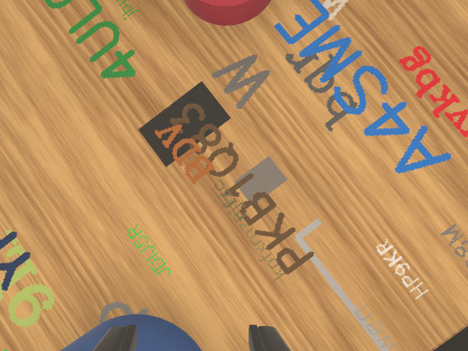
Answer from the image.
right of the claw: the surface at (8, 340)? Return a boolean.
False
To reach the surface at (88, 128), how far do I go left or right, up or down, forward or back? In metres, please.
Left 0.061 metres / up 0.052 metres / forward 0.127 metres
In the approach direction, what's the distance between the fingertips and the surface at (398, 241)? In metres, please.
0.092 metres
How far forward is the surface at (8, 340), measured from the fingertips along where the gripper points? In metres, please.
0.097 metres
